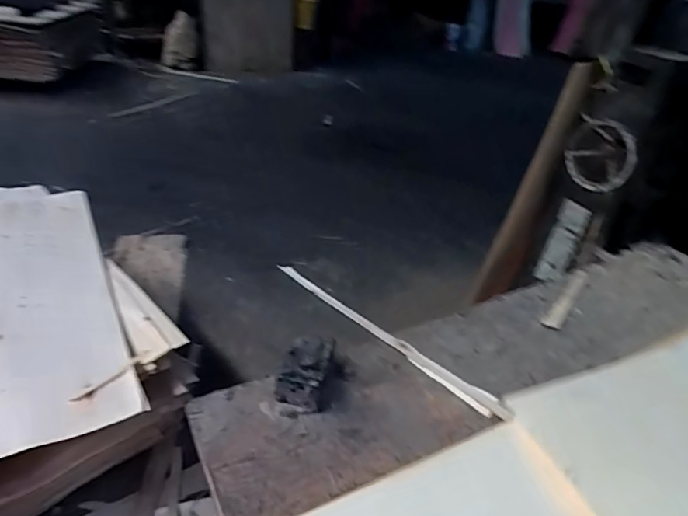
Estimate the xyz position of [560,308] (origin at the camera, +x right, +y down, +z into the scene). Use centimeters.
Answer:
(43.5, 10.1, 96.0)

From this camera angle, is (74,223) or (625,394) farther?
(74,223)

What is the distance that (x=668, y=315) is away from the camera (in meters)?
0.974

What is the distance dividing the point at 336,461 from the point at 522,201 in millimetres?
927

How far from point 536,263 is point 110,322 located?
1.188m

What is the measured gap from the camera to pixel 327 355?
753 millimetres

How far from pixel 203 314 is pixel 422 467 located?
1.468 metres

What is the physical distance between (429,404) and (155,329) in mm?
859

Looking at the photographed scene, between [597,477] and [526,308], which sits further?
[526,308]

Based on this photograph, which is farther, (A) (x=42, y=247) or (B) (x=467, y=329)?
(A) (x=42, y=247)

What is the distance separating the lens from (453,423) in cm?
72.8

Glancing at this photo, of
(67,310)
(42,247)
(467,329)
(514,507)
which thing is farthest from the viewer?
(42,247)

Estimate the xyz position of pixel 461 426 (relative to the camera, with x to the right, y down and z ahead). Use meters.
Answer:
(0.178, 0.255, 0.723)

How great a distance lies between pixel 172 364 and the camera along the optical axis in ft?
4.298

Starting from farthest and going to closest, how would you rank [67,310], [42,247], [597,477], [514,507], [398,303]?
[398,303], [42,247], [67,310], [597,477], [514,507]

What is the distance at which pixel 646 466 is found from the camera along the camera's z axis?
2.220ft

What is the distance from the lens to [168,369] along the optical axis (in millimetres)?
1266

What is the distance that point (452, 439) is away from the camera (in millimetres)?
707

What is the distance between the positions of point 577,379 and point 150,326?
3.502ft

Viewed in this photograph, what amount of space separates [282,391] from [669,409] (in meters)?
0.572

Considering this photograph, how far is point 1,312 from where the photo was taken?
125.8cm

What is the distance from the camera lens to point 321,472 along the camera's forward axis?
0.646 m

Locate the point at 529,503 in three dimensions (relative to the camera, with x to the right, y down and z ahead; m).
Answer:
(0.224, 0.296, 0.577)
